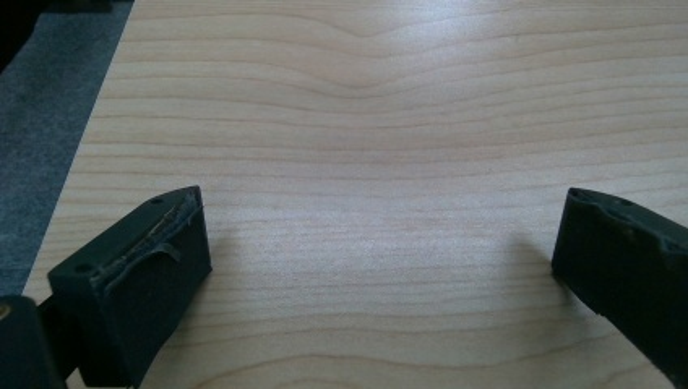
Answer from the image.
- point 568,164 camera range: 10.8cm.
- point 604,132 camera range: 11.3cm.
- point 216,341 camera range: 9.0cm.
- point 88,346 camera range: 5.9cm.
- point 570,15 camera range: 13.5cm.
- point 489,354 camera range: 8.7cm.
- measured depth of point 495,373: 8.6cm.
- dist point 495,373 to point 216,341: 7.0cm.
